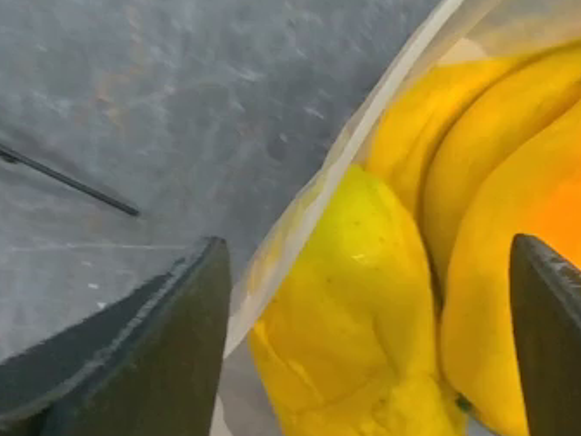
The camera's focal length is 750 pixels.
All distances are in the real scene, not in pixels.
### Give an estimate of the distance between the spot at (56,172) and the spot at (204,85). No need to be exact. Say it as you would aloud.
Nine centimetres.

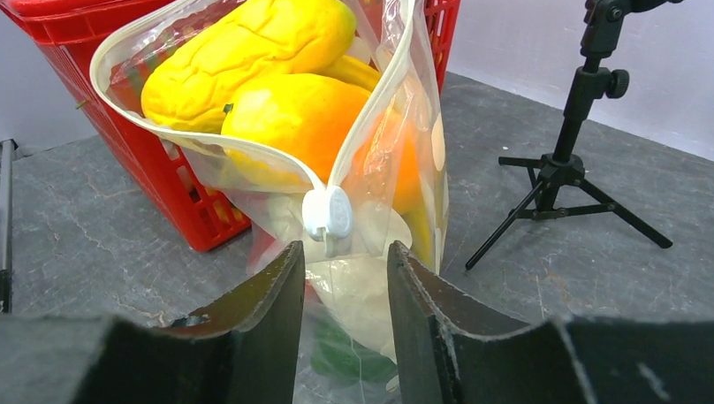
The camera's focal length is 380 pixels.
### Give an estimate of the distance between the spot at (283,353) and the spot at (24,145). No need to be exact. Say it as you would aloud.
Seventy-eight centimetres.

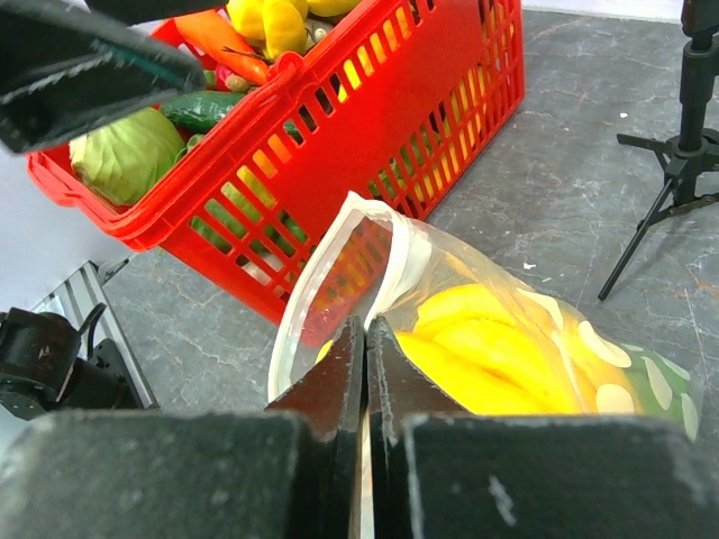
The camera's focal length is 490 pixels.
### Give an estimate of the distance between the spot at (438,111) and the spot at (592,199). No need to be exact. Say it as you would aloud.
Sixteen centimetres.

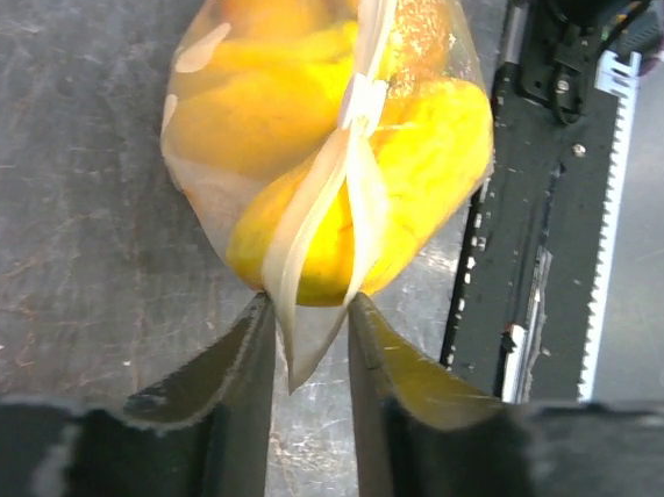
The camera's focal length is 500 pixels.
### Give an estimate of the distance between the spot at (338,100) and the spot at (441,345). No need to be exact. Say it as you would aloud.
Twenty-seven centimetres.

